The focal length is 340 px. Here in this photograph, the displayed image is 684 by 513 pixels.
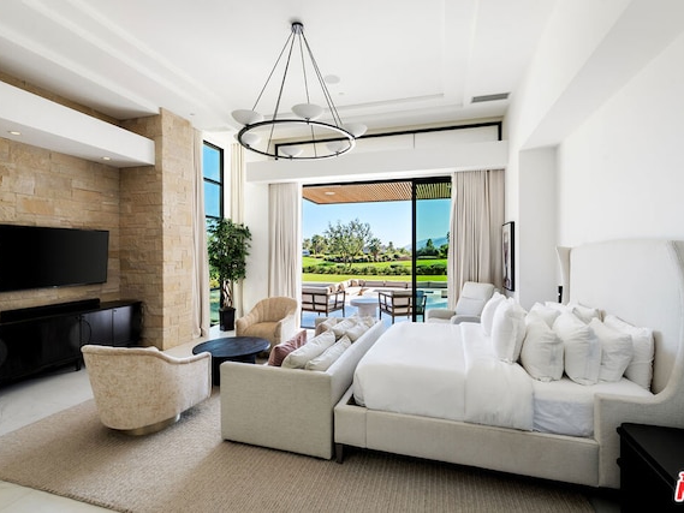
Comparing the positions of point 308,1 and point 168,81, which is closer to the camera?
point 308,1

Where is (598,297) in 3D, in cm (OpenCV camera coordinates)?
(199, 32, 258)

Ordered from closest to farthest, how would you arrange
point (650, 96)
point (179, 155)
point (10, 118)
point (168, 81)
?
1. point (650, 96)
2. point (10, 118)
3. point (168, 81)
4. point (179, 155)

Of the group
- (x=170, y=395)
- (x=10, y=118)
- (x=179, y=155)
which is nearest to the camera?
(x=170, y=395)

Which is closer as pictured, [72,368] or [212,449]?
[212,449]

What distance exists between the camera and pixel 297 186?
615cm

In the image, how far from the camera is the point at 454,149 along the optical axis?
16.2ft

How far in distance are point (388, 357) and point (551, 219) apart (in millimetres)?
2862

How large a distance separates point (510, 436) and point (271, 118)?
514 centimetres

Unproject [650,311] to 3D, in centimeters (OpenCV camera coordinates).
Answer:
(180, 32, 193)

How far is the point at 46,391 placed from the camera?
3.48m

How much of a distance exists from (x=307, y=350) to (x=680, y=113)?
106 inches

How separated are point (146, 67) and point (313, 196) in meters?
4.33

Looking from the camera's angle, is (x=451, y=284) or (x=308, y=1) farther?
(x=451, y=284)

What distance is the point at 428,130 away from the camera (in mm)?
5550

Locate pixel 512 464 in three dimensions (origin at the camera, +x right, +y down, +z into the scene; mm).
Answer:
(972, 1182, 1900)

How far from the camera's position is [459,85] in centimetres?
422

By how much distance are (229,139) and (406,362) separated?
5.70 meters

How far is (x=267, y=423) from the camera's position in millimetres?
2329

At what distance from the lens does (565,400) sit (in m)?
1.88

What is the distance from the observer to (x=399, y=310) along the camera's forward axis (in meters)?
5.90

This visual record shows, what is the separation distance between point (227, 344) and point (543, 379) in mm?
3007

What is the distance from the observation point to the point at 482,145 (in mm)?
4811
